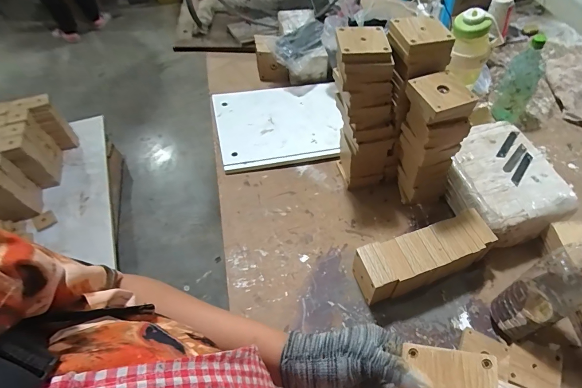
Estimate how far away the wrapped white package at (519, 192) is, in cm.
69.8
